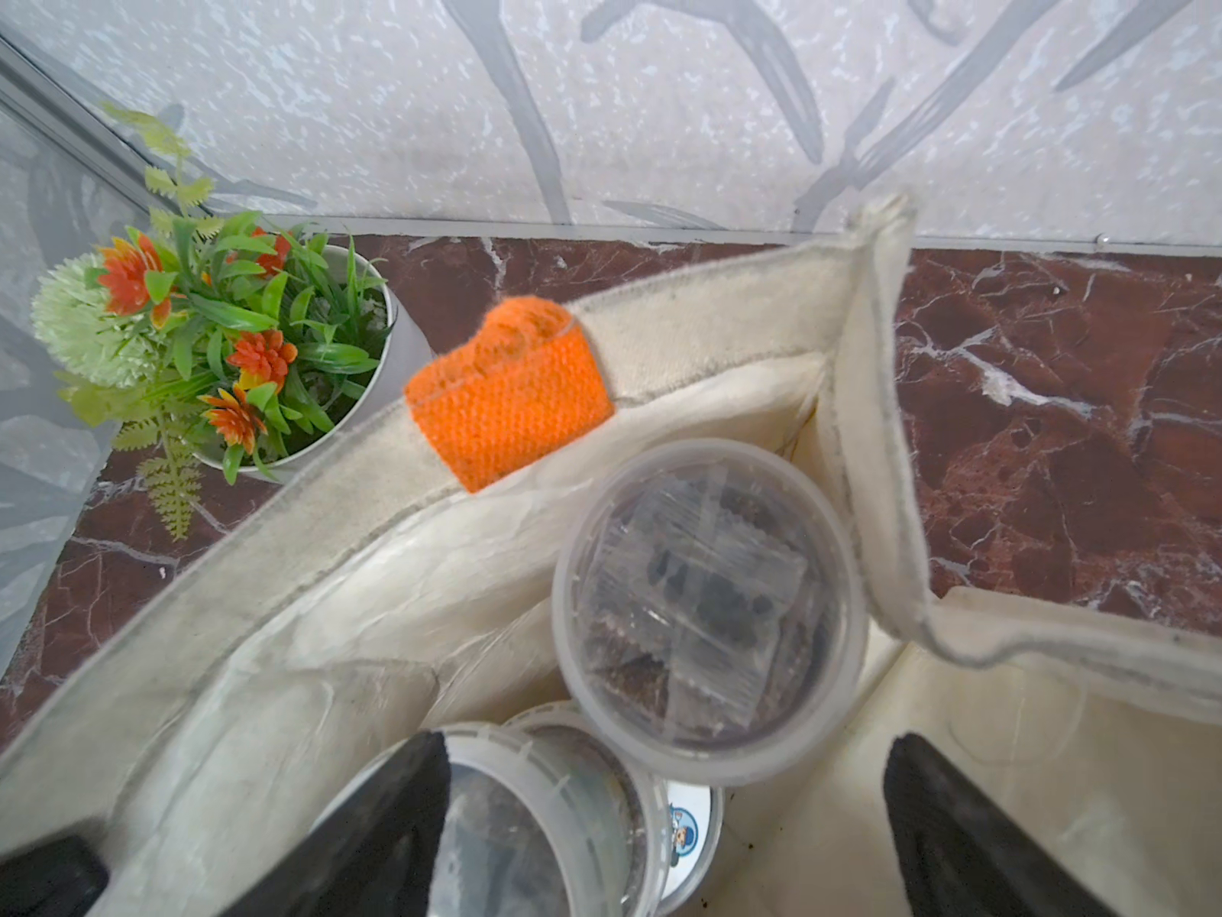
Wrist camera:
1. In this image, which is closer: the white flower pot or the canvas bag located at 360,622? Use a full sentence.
Between the white flower pot and the canvas bag located at 360,622, the one closer to the camera is the canvas bag.
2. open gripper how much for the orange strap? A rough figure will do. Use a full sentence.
The span of the orange strap from edge to edge is 38 mm.
